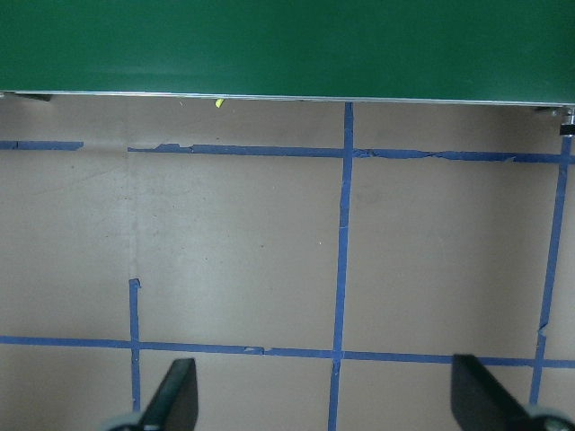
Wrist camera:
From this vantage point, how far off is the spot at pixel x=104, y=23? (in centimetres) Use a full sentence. Measured from the camera, the spot at pixel x=104, y=23 is 38.7cm away.
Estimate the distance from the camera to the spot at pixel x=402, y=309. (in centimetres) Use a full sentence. Measured from the camera, the spot at pixel x=402, y=309 is 49.4cm away.
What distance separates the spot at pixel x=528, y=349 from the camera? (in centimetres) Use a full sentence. The spot at pixel x=528, y=349 sits 49.6cm from the camera.
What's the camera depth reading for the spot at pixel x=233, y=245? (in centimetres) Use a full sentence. The distance between the lens and the spot at pixel x=233, y=245 is 49.0cm.
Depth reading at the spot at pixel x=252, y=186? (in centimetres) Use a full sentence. Measured from the camera, the spot at pixel x=252, y=186 is 47.9cm away.
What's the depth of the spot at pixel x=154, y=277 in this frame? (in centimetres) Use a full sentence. The spot at pixel x=154, y=277 has a depth from the camera of 49.9cm.
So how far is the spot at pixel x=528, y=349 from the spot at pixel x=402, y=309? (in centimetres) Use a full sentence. The direct distance between the spot at pixel x=528, y=349 and the spot at pixel x=402, y=309 works out to 15.9cm.
